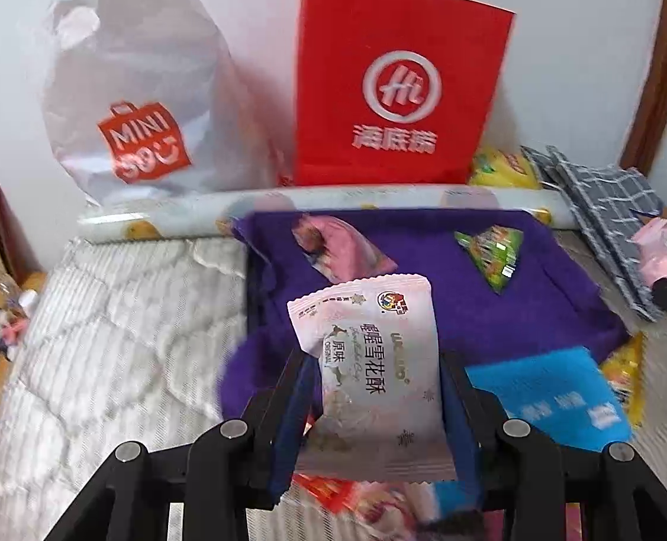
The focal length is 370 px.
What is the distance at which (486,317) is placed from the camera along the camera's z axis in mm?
313

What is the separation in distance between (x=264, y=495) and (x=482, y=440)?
0.154ft

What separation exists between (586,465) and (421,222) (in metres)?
0.35

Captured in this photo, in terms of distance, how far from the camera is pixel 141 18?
221mm

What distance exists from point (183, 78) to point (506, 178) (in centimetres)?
42.6

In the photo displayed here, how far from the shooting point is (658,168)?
0.50m

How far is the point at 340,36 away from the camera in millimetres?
314

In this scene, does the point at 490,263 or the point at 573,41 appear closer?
the point at 490,263

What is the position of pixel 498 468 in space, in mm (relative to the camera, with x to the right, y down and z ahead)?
(34, 42, 63)

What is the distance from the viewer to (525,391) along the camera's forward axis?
191 millimetres

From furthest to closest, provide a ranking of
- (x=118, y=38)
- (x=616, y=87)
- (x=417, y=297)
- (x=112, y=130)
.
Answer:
(x=616, y=87)
(x=112, y=130)
(x=118, y=38)
(x=417, y=297)

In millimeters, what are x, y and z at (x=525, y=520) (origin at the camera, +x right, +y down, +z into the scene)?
(31, 43, 45)

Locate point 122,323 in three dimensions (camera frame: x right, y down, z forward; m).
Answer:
(-0.192, 0.047, 0.287)

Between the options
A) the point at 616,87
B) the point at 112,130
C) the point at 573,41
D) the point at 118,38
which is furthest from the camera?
the point at 616,87

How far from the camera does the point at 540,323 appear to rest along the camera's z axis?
305 mm

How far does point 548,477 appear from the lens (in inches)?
2.08

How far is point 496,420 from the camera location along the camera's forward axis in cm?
7.4

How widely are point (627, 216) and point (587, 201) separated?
13.5cm

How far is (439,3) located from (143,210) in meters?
0.38

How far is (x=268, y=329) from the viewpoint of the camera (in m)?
0.27

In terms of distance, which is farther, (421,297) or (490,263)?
(490,263)

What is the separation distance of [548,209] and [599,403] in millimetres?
320

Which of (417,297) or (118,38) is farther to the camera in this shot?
(118,38)
